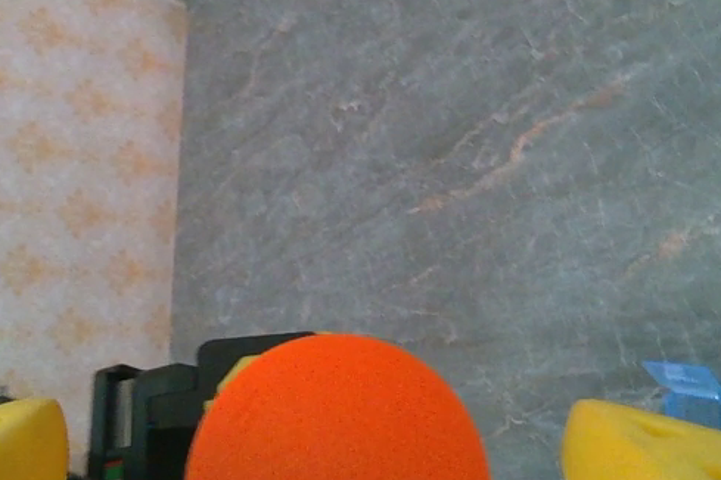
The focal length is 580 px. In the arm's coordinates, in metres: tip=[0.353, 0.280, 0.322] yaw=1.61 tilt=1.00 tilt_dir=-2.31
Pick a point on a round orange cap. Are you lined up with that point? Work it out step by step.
Round orange cap: at (338, 452)
Where the gripper would land if lowered straight down: (369, 418)
Offset right in the image ≈ -0.002 m
Offset up in the image ≈ -0.005 m
Image right, in the arm's axes = (cos(yaw), sin(yaw)) = (cos(1.61), sin(1.61)) = (-0.039, 0.999)
Image up, in the arm's axes = (-sin(yaw), cos(yaw)) = (-0.999, -0.039)
Move = offset right × image right + offset up × image up = -0.002 × (-0.039, 0.999) + (-0.005) × (-0.999, -0.039) = (0.005, -0.002) m
Goal = tip + move = (0.353, 0.280) + (0.005, -0.002) = (0.358, 0.278) m
Distance to move = √(0.005² + (-0.002)²) = 0.005 m
Lined up (within 0.02 m)? 0.005 < 0.02, so yes
